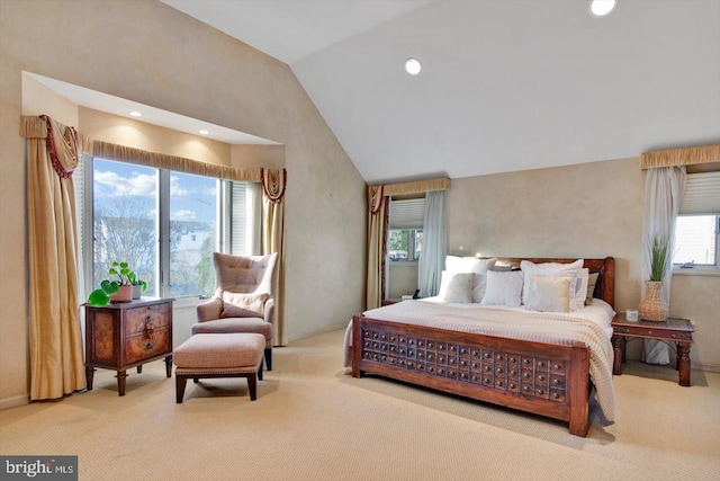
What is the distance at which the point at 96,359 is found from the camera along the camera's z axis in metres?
3.06

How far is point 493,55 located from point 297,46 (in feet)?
7.13

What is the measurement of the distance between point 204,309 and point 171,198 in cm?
141

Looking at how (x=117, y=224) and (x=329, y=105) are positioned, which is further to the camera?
(x=329, y=105)

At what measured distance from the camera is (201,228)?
4.54m

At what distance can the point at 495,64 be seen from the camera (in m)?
3.75

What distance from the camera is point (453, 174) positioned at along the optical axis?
5289 millimetres

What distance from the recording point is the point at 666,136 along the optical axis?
3.79m

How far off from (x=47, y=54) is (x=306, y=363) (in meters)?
3.46

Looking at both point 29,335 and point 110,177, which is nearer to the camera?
point 29,335

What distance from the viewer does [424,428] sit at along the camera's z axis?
2.53m

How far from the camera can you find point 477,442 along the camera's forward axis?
7.72ft

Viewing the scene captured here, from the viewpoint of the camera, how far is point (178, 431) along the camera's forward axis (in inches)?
96.1

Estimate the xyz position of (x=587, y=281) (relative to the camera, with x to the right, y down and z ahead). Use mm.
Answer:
(2442, 434, 3996)

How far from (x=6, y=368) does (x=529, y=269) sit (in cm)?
473

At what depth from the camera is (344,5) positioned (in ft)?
11.4

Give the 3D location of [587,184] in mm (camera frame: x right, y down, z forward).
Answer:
(2659, -657, 4352)

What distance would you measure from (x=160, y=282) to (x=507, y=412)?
3.68 meters

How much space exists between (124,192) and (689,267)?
19.5 feet

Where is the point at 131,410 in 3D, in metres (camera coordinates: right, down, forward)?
(-1.69, 1.25, 2.75)

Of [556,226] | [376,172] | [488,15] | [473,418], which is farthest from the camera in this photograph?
[376,172]

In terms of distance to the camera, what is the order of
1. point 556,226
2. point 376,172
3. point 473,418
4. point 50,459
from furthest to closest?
point 376,172, point 556,226, point 473,418, point 50,459
